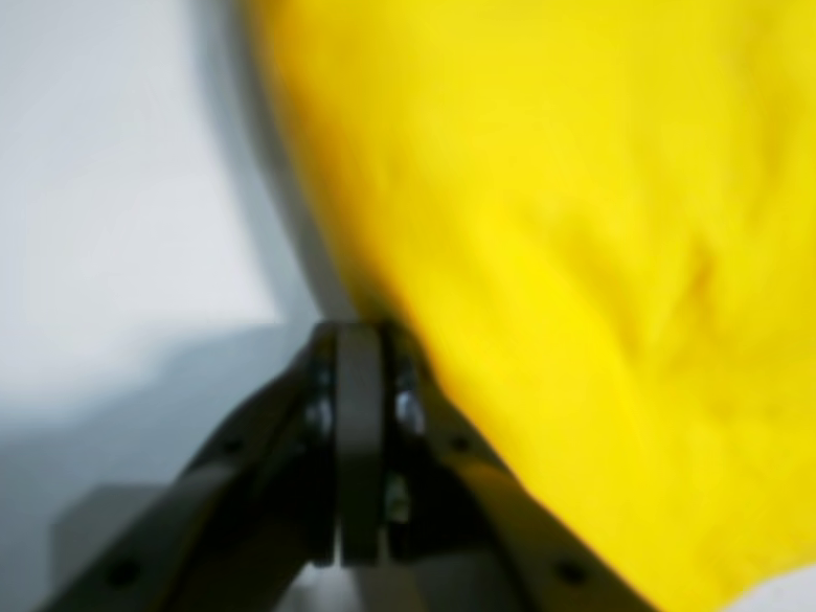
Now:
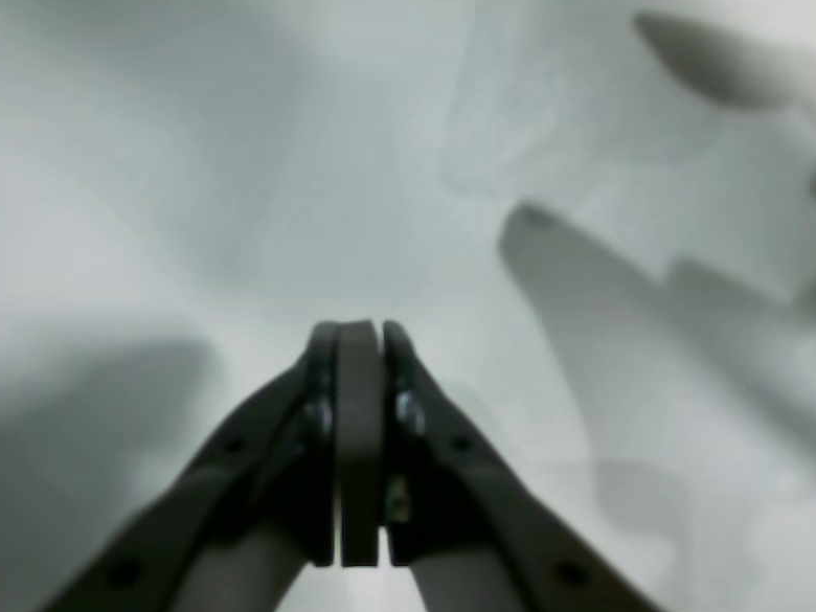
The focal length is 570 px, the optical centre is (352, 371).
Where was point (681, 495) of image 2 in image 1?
out of view
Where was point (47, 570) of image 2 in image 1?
out of view
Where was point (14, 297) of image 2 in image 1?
out of view
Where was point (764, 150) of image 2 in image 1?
hidden
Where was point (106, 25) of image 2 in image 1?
out of view
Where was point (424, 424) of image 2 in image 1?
on the gripper
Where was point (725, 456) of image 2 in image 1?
out of view
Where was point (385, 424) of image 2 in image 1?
on the gripper
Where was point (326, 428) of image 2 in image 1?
on the gripper
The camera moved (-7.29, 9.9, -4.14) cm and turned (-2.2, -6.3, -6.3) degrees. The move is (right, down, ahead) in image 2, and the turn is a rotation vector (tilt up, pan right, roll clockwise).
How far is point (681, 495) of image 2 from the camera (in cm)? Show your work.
Match in image 1: out of view, so can't triangulate
Depth by eye ≈ 16.6 cm
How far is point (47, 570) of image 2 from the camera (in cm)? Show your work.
Match in image 1: out of view, so can't triangulate
Depth by eye ≈ 17.9 cm
